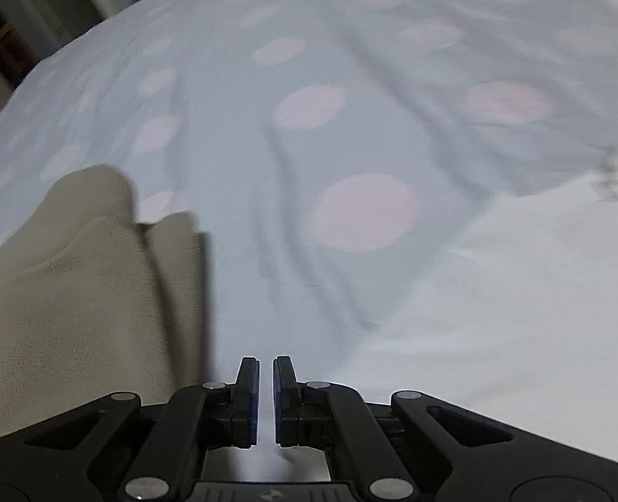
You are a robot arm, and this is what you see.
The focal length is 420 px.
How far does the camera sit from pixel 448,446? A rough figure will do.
7 centimeters

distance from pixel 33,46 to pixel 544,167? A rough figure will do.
342 centimeters

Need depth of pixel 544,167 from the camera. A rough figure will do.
26 centimeters

